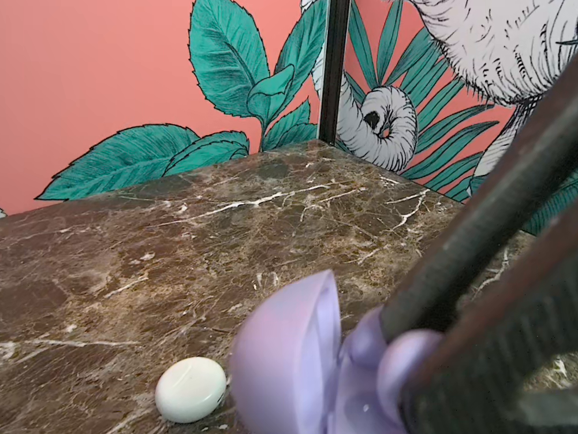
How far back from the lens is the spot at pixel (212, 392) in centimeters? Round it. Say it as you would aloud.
thirty-three centimetres

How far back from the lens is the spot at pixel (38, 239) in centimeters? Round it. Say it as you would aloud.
fifty-two centimetres

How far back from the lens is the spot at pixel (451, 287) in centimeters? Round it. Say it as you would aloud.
seven centimetres

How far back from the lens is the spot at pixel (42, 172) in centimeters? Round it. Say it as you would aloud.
sixty-one centimetres

